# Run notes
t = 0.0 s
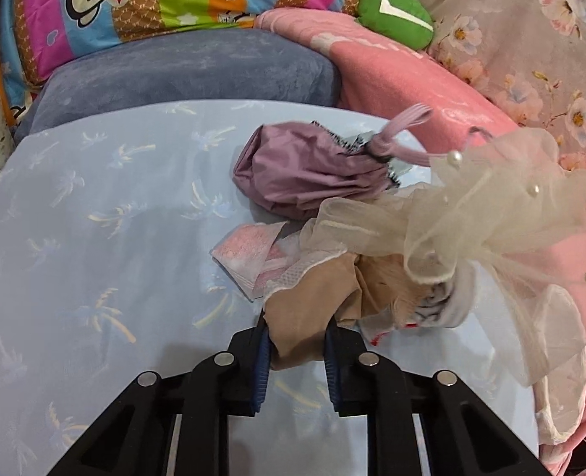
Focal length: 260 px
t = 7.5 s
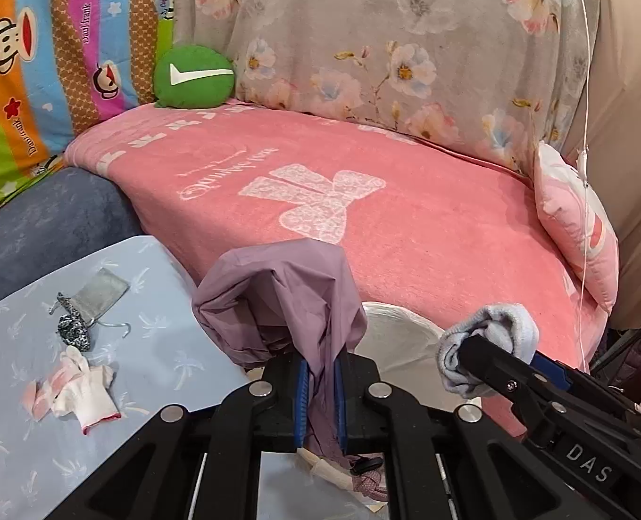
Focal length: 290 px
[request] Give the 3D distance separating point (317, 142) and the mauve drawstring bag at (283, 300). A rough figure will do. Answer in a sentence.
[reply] Taking depth into account, point (317, 142) and the mauve drawstring bag at (283, 300) are 71 cm apart.
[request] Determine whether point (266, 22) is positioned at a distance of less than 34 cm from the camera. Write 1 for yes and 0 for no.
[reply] 0
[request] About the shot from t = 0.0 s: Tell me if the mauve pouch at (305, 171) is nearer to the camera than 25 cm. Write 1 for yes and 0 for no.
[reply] 1
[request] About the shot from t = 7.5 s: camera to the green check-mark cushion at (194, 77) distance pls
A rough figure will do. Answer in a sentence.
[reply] The green check-mark cushion at (194, 77) is at a depth of 90 cm.
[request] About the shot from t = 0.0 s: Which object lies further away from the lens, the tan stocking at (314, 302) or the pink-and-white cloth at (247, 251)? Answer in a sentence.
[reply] Of the two, the tan stocking at (314, 302) and the pink-and-white cloth at (247, 251), the farther is the pink-and-white cloth.
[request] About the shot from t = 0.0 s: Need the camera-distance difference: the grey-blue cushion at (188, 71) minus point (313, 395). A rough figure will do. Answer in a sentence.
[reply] The range offset of the grey-blue cushion at (188, 71) beyond point (313, 395) is 24 cm.
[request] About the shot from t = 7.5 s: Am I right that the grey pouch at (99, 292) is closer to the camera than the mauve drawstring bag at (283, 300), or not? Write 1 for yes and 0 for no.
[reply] 0
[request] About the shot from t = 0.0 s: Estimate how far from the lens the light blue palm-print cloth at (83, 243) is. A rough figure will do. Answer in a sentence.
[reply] The z-distance from the camera to the light blue palm-print cloth at (83, 243) is 16 cm.
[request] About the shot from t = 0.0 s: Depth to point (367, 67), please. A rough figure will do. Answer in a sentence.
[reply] Looking through the camera, point (367, 67) is about 46 cm away.
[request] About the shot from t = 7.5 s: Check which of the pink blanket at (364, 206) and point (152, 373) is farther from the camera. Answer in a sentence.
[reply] Of the pink blanket at (364, 206) and point (152, 373), the one sitting further away is the pink blanket at (364, 206).
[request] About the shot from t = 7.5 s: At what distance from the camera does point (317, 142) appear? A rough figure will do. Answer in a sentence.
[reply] The depth of point (317, 142) is 73 cm.
